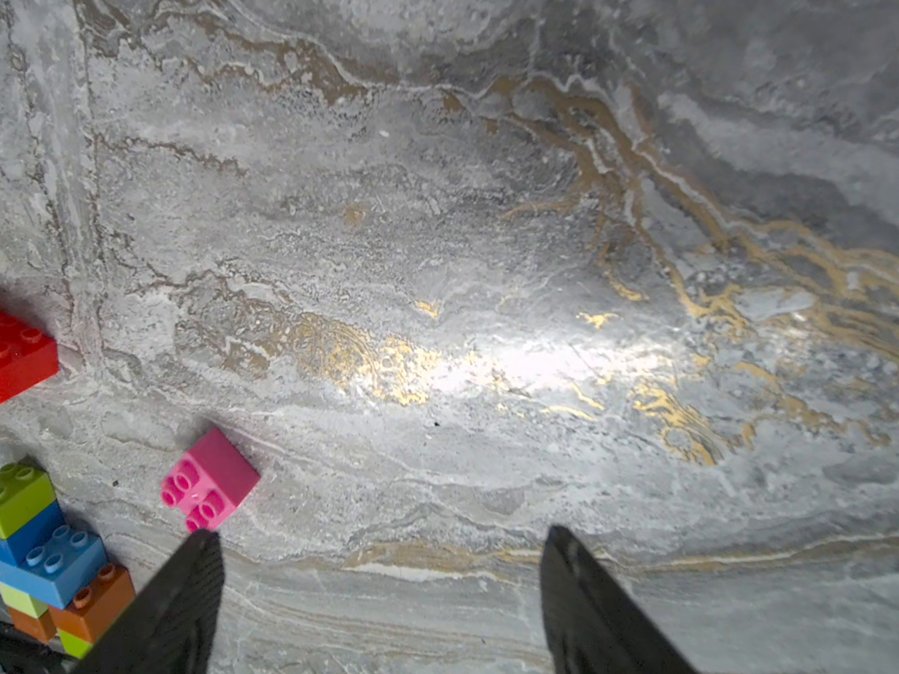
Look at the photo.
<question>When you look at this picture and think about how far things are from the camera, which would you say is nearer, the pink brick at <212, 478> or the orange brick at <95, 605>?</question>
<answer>The pink brick.</answer>
